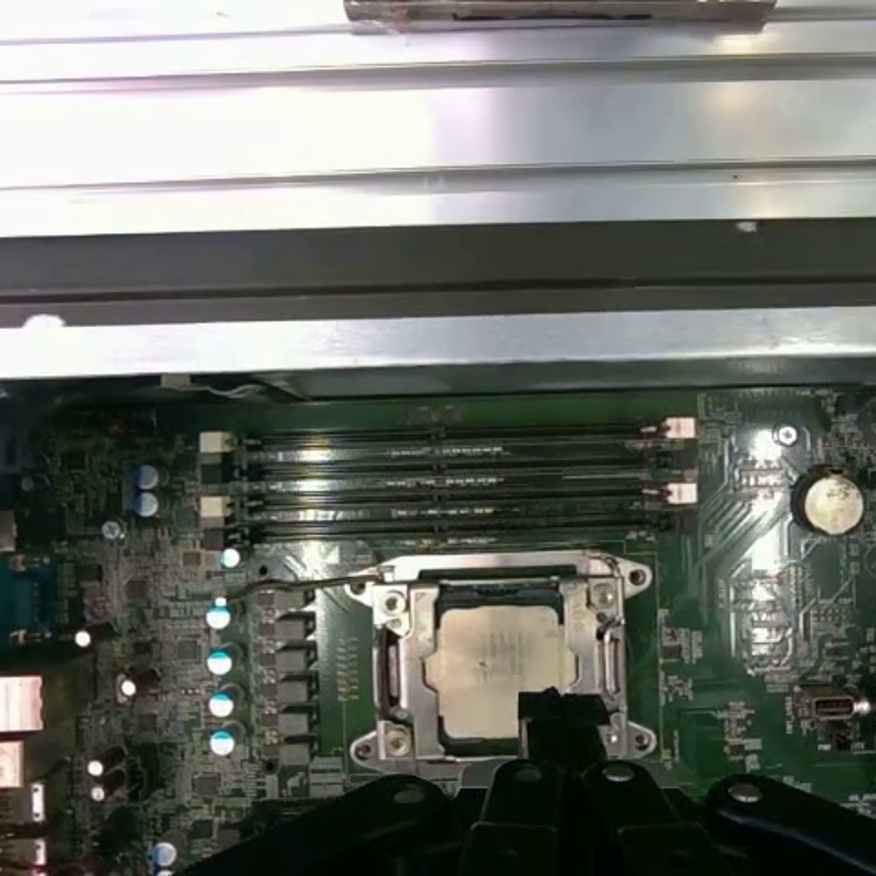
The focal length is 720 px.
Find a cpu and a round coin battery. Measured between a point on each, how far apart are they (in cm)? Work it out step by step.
Cpu: pixel (504, 670), depth ≈ 24.0 cm
Round coin battery: pixel (827, 502), depth ≈ 24.4 cm
Offset across the image ≈ 12.3 cm
Depth offset = 24.4 - 24.0 = 0.4 cm
Distance = √(offset across the image² + depth offset²) = √(12.3² + 0.4²) = 12.3 cm
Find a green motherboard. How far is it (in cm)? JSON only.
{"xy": [738, 604], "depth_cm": 25.0}
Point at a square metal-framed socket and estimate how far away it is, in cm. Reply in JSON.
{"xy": [393, 674], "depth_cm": 24.2}
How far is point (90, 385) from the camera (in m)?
0.183
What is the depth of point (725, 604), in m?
0.249
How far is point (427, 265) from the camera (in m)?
0.097
